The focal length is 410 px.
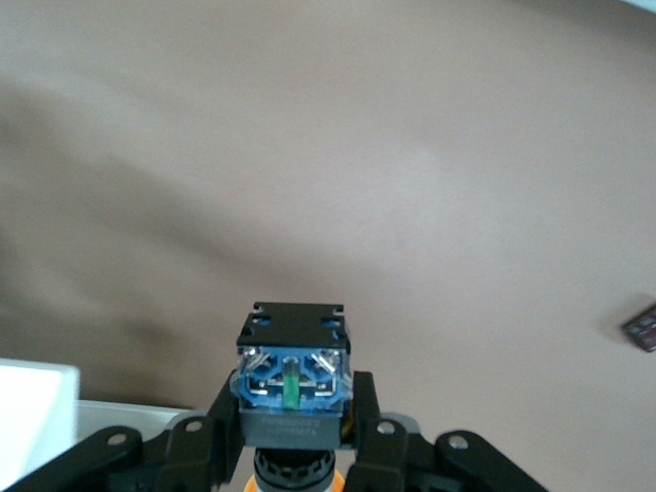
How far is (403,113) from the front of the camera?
0.416 metres

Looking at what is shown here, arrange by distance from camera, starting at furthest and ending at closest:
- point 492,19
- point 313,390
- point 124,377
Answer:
point 124,377
point 492,19
point 313,390

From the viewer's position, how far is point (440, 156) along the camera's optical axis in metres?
0.416

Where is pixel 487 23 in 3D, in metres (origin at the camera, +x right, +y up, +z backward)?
(0.160, 0.224, -0.407)

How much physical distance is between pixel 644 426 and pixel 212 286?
1.565 feet

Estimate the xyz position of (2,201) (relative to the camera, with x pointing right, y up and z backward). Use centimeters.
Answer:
(-35.3, 4.8, -44.2)

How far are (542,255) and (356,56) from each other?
0.279 metres

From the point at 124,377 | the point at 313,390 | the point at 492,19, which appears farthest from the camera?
the point at 124,377

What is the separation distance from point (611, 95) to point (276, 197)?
353 millimetres

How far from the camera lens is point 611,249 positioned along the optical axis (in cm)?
41.3

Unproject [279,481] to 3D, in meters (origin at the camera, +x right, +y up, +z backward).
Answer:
(-0.017, -0.085, -0.146)

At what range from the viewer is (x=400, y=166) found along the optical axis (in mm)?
419

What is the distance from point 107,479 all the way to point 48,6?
51.2 cm

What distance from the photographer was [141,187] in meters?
0.434

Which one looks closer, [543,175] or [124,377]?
[543,175]

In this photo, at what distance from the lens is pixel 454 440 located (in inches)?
4.24

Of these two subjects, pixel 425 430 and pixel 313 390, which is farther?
pixel 425 430

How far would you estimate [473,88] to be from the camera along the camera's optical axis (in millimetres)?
411

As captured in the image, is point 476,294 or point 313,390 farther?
point 476,294

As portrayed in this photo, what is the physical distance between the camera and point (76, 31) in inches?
16.85

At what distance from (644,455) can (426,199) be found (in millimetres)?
353

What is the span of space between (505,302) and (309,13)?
0.359m

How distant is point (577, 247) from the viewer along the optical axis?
41.5 cm
